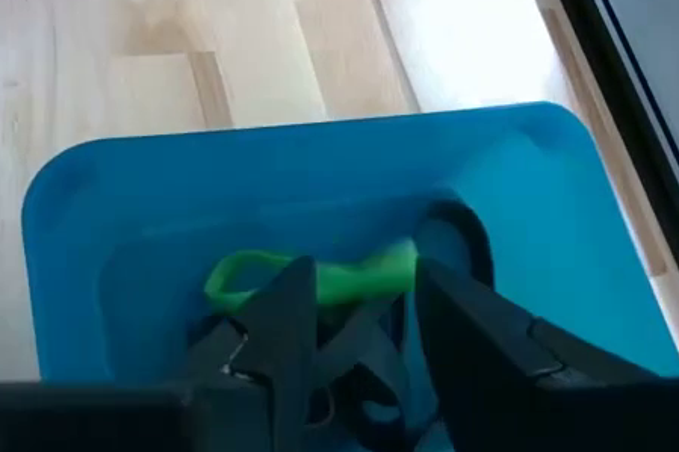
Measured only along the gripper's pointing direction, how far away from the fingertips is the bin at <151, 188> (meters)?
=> 0.04 m
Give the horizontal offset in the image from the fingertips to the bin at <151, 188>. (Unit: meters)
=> left 0.06 m
